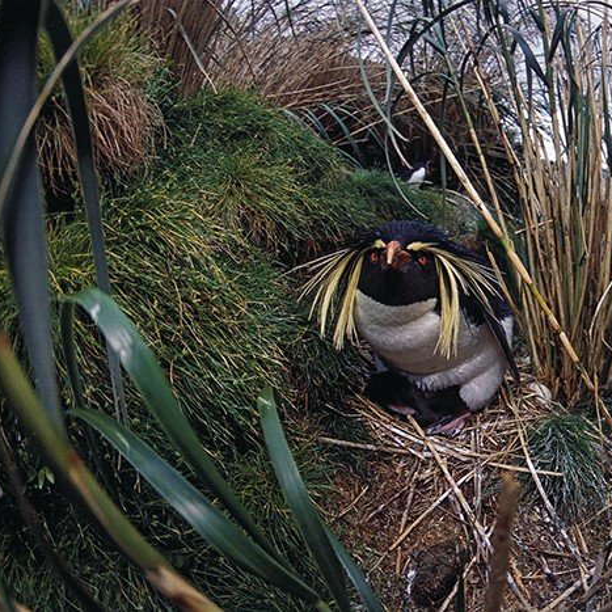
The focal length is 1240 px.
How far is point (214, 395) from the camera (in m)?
1.60
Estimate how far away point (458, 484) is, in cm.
177.4
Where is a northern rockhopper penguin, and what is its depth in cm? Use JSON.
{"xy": [420, 321], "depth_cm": 182.6}
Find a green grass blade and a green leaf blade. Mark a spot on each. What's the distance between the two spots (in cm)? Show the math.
Green grass blade: at (160, 399), depth: about 104.7 cm
Green leaf blade: at (191, 503), depth: about 107.3 cm
Gap in the image plane: about 9.5 cm
Depth gap = 107.3 - 104.7 = 2.6 cm
Straight-line distance = sqrt(gap in the image plane^2 + depth gap^2) = sqrt(9.5^2 + 2.6^2) = 9.8 cm
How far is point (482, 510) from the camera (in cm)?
173.8
